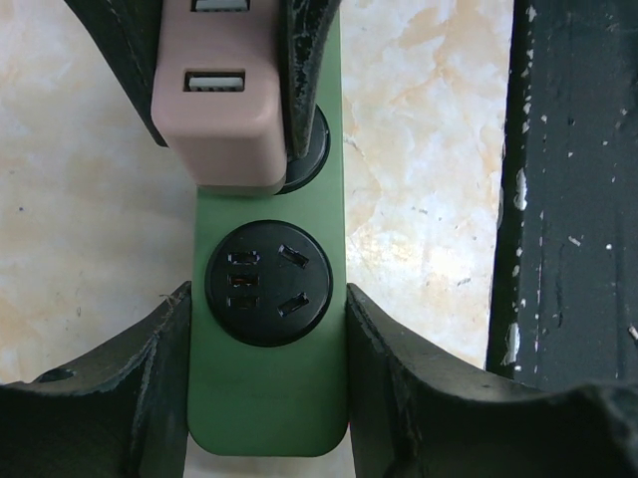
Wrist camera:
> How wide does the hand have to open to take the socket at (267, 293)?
3.6 cm
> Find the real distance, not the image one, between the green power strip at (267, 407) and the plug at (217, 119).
7.8 cm
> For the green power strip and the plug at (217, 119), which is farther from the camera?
the green power strip
